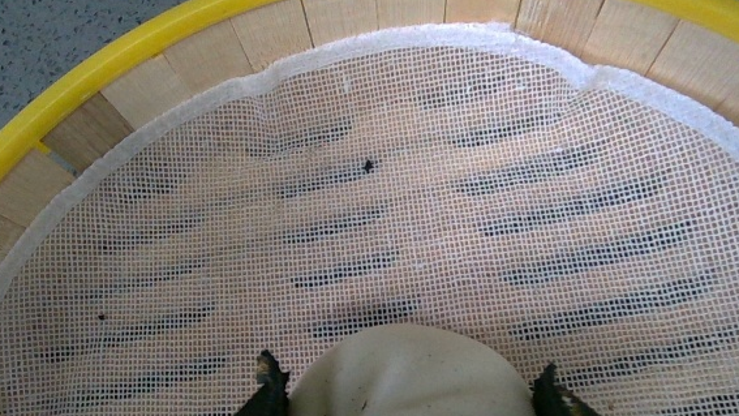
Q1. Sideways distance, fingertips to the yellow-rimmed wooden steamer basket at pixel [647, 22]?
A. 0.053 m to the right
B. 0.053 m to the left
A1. A

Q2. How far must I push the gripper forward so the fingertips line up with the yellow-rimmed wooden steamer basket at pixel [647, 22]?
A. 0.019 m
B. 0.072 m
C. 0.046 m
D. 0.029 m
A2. C

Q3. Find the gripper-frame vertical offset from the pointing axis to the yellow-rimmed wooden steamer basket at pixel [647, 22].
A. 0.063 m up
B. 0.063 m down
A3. A

